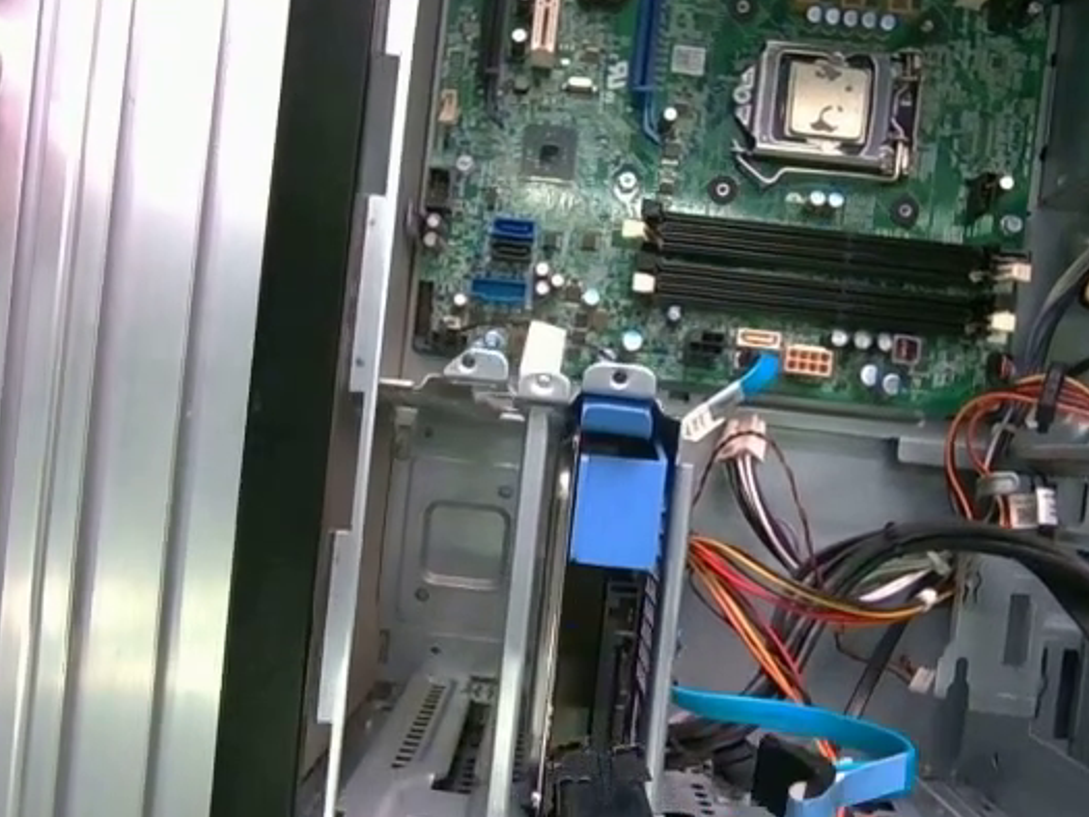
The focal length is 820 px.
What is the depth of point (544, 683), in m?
0.203
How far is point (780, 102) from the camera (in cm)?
33.0
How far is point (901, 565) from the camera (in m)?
0.330
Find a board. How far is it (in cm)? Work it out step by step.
Pixel: (556, 156)
Opposite edges: (432, 132), (1027, 193)
Span in the image = √((1027 - 432)² + (193 - 132)²) = 598 px
True span ≈ 24.5 cm
Depth = focal length × true span / span in the image = 820 × 24.5 / 598 = 33.6 cm
